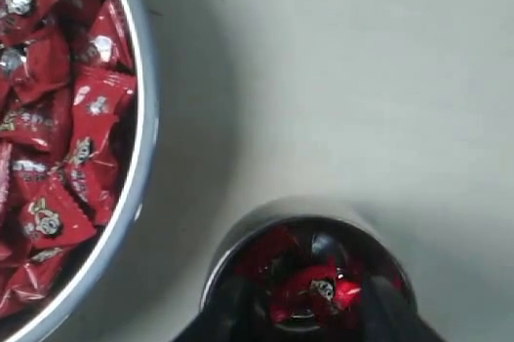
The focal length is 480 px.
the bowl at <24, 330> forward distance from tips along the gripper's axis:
1.8 inches
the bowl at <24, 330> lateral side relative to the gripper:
Left
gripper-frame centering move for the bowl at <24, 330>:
4.1 inches left, then 1.6 inches down
